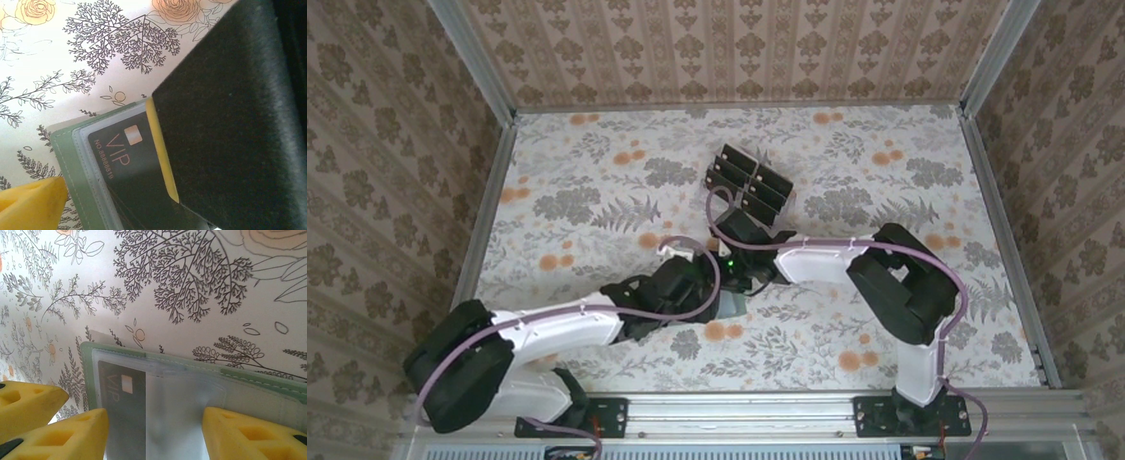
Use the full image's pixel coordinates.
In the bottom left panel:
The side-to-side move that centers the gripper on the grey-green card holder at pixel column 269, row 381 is 4 cm to the right.
